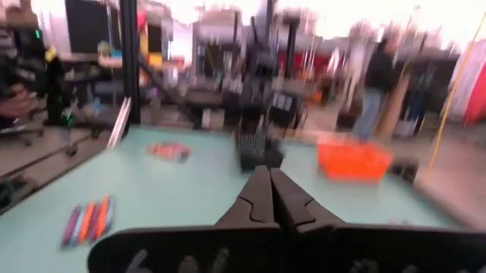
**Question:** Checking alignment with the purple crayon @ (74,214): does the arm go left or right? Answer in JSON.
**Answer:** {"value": "left"}

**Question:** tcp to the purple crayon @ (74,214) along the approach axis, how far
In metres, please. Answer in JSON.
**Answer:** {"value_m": 0.211}

